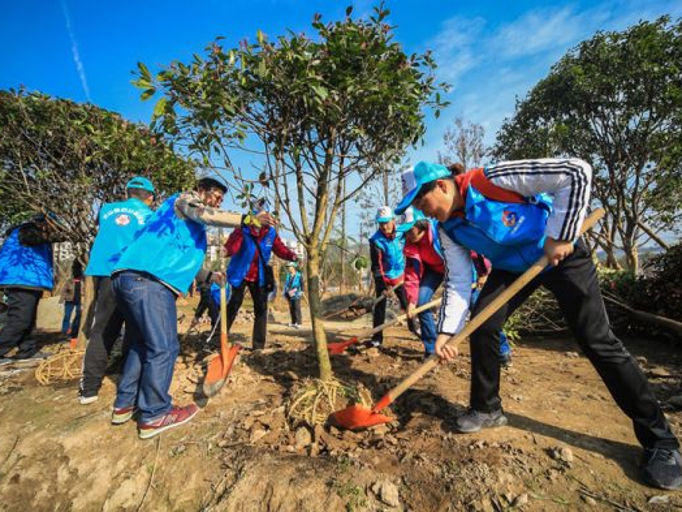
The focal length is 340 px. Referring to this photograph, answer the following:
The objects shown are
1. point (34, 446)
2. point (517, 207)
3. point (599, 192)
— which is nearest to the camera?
point (517, 207)

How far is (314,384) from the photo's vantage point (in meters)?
2.95

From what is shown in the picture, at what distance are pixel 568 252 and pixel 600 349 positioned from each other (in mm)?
585

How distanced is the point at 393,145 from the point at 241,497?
9.36 feet

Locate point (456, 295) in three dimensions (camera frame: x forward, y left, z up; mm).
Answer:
(2429, -831, -280)

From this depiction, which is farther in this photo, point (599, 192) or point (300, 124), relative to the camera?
point (599, 192)

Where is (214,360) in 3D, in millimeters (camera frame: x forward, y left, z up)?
(3492, 1270, -1049)

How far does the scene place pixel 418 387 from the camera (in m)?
3.10

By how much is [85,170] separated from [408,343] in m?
4.99

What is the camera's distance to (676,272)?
417cm

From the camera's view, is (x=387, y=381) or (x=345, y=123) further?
(x=387, y=381)

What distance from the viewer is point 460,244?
242 centimetres

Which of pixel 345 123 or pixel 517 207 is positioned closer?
pixel 517 207

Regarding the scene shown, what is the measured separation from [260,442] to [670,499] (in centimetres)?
232

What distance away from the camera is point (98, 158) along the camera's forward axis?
4.30 meters

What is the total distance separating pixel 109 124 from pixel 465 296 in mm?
4571

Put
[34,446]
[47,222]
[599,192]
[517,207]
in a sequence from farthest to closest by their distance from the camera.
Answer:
[599,192]
[47,222]
[34,446]
[517,207]

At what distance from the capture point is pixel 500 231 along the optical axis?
2.06m

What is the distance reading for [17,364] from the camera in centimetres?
470

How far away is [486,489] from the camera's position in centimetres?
174

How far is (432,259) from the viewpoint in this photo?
13.4 feet

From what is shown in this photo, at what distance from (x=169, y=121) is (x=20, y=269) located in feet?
12.0

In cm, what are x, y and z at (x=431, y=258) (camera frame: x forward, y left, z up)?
(408, -110, -3)
